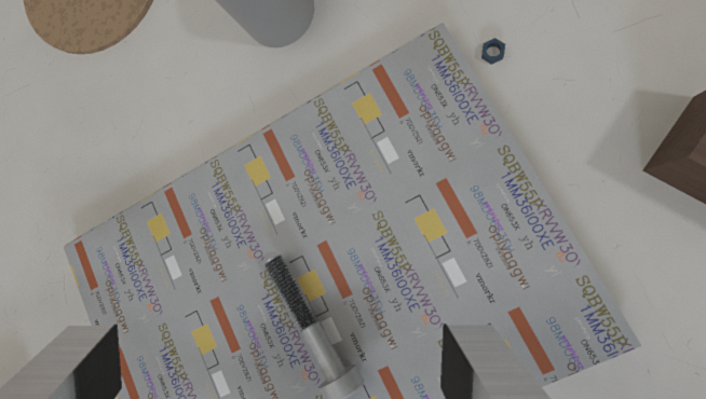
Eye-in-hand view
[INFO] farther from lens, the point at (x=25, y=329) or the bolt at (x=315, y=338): point at (x=25, y=329)
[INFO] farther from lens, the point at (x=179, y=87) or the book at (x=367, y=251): point at (x=179, y=87)
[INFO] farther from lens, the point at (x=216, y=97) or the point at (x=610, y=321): point at (x=216, y=97)
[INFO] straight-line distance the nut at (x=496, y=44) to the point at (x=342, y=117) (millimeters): 78
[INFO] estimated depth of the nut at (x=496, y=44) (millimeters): 225
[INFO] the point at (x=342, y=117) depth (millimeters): 228
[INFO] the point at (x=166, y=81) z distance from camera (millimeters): 260
